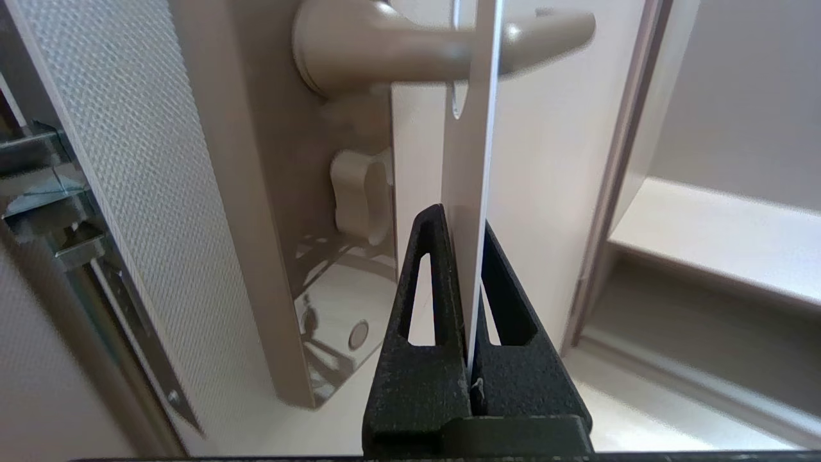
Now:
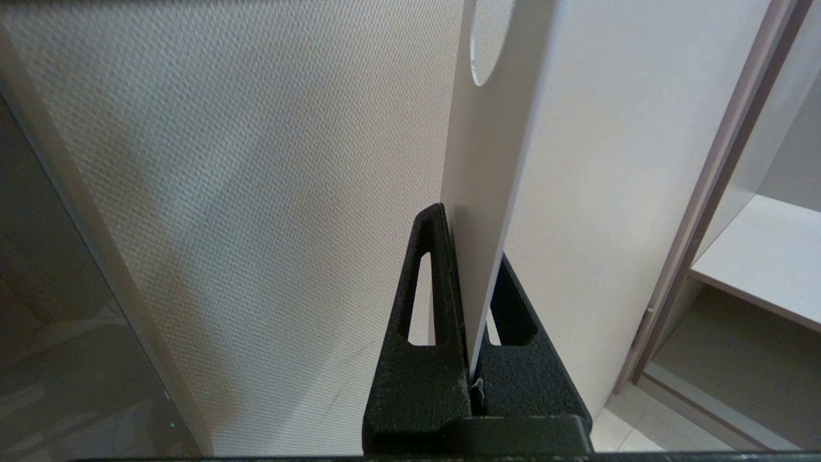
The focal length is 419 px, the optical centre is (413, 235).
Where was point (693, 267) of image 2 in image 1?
[609, 238]
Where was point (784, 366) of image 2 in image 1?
[684, 313]
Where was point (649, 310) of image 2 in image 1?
[581, 279]
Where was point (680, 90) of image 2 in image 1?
[589, 95]
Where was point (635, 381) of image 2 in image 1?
[576, 344]
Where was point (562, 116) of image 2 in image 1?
[522, 115]
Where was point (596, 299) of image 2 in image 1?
[546, 264]
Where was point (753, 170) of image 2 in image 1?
[643, 157]
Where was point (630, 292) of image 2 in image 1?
[568, 261]
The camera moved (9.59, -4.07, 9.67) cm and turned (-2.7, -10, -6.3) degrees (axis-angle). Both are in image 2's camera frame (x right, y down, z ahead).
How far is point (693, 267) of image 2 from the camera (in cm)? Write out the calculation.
In image 1: (609, 238)
Lens distortion: small
Corrected for the turn = (609, 238) rotated by (2.7, 10, 6.3) degrees = (706, 246)
Disparity in y = 246 − 267 = -21 px
Pixels from centre = 246 − 235 = 11 px
Depth = (focal length × move down − pixels from centre × move ahead) / disparity = (419 × (-4.07) − 11 × 9.67) / (-21) = (-1705.33 − 106.37) / (-21) = -1811.7 / (-21) = 86.3 cm
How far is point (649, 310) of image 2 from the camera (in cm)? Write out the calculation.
In image 1: (581, 279)
Lens distortion: small
Corrected for the turn = (581, 279) rotated by (2.7, 10, 6.3) degrees = (666, 286)
Disparity in y = 286 − 310 = -24 px
Pixels from centre = 286 − 235 = 51 px
Depth = (focal length × move down − pixels from centre × move ahead) / disparity = (419 × (-4.07) − 51 × 9.67) / (-24) = (-1705.33 − 493.17) / (-24) = -2198.5 / (-24) = 91.6 cm
